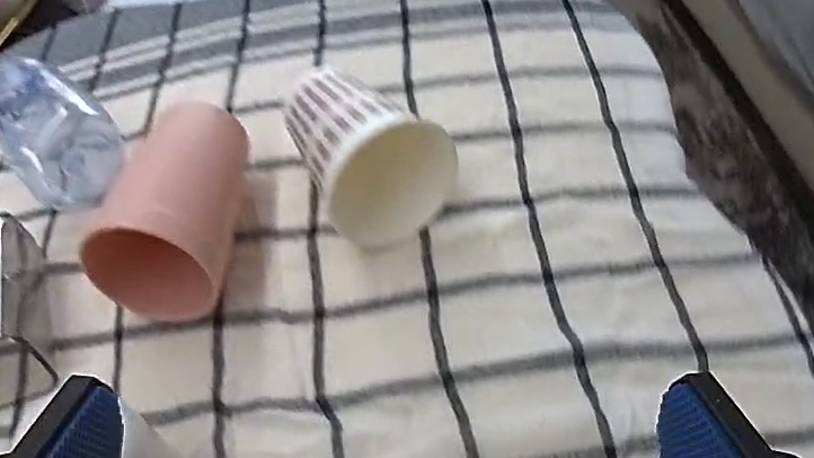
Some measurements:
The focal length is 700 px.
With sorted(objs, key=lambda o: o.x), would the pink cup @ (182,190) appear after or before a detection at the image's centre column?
before
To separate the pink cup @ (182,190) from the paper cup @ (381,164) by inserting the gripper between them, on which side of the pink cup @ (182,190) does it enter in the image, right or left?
right
